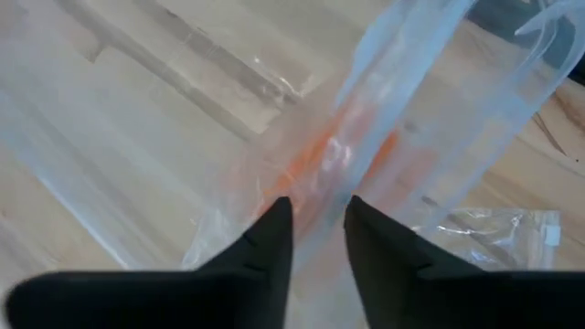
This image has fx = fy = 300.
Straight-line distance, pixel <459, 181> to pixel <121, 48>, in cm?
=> 33.4 cm
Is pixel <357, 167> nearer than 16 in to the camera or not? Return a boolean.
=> true
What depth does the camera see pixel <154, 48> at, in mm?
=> 287 mm
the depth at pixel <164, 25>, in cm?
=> 28.8 cm
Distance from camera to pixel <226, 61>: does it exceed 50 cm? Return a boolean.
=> false
